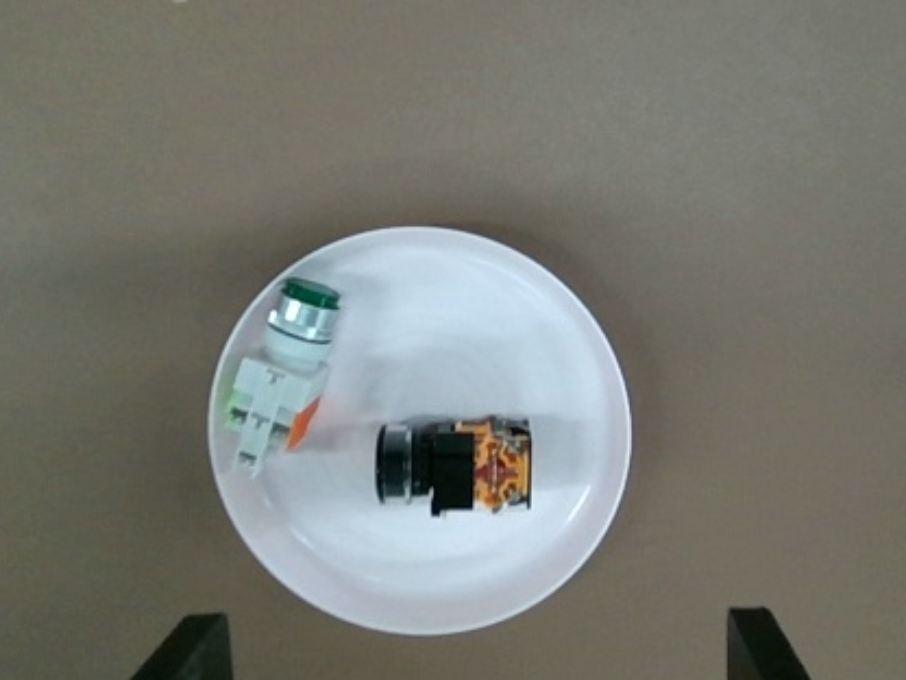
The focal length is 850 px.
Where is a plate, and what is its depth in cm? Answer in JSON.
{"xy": [458, 328], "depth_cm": 37.7}
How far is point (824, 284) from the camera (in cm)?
37.5
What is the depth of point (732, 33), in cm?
35.7
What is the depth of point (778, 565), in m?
0.396
